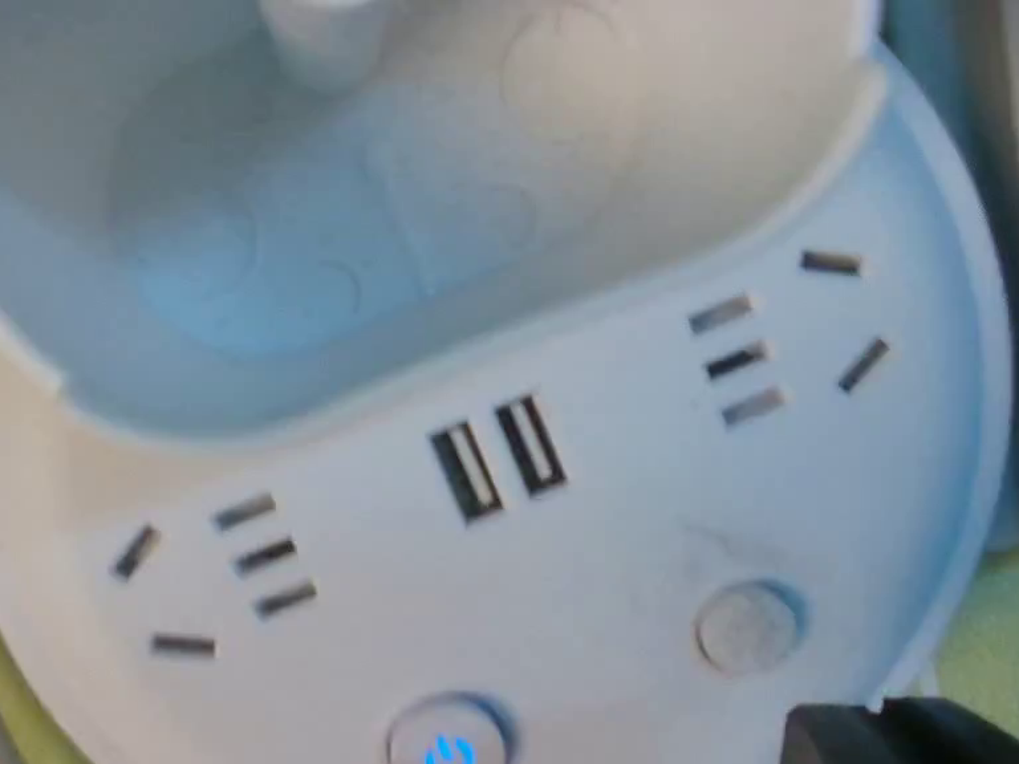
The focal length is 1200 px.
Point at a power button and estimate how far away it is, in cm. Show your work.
Location: (446, 734)
Opposite edges: (388, 752), (508, 752)
Size in pixels = 508 - 388 = 120 px
Physical size ≈ 1.5 cm
Depth = focal length * physical size / size in pixels = 1200 * 1.5 / 120 = 15.0 cm
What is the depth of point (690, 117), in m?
0.12
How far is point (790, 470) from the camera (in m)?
0.15
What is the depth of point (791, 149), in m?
0.09
